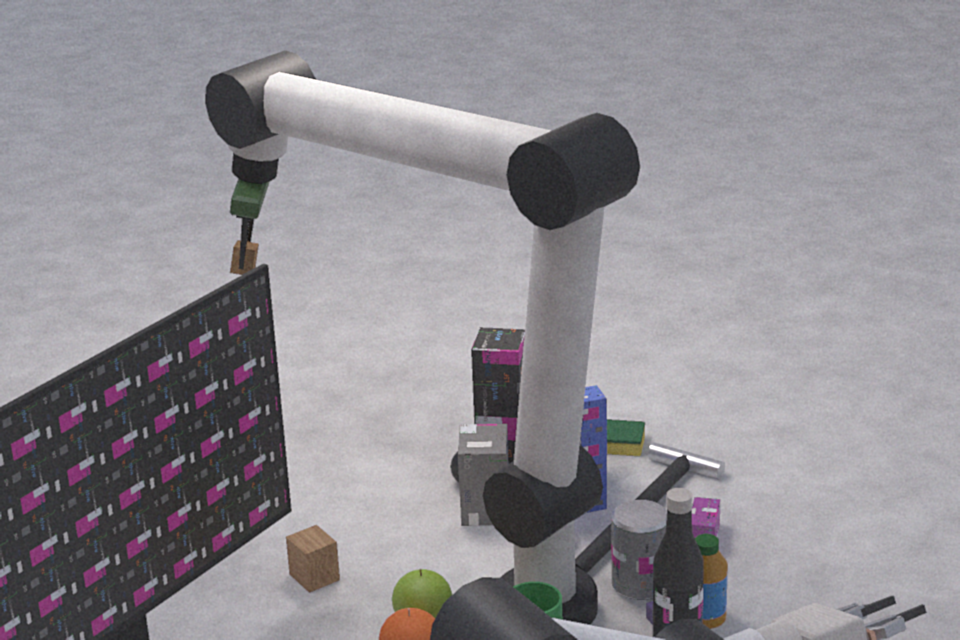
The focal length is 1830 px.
which of the box at (705, 516) and the spot at pixel (81, 182) does the camera see from farther away
A. the box at (705, 516)
B. the spot at pixel (81, 182)
B.
Is it more than 6 metres from the camera to the block at (313, 558)?
A. No
B. Yes
A.
depth of the bottle at (677, 566)
A. 1.1 metres
B. 2.2 metres
B.
Estimate the camera's range to the spot at pixel (814, 538).
A. 2.5 metres
B. 5.0 metres
A.
